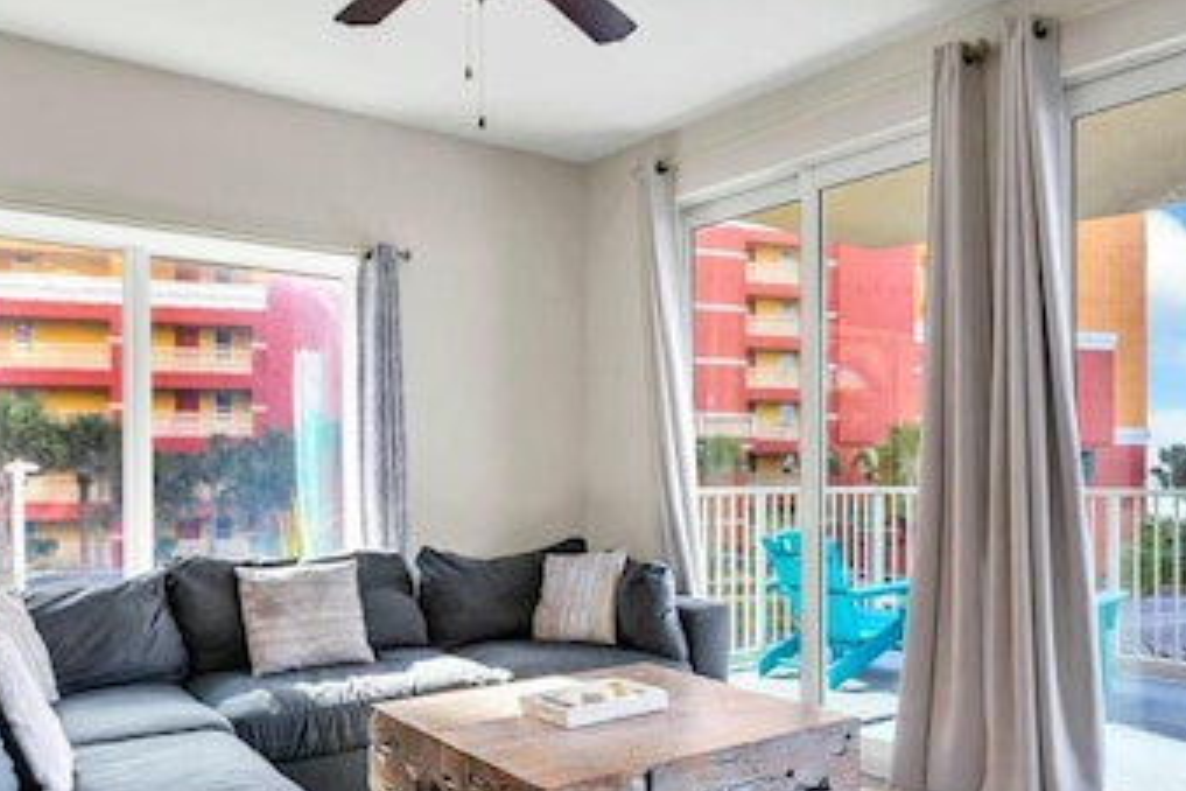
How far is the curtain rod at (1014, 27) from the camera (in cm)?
336.6
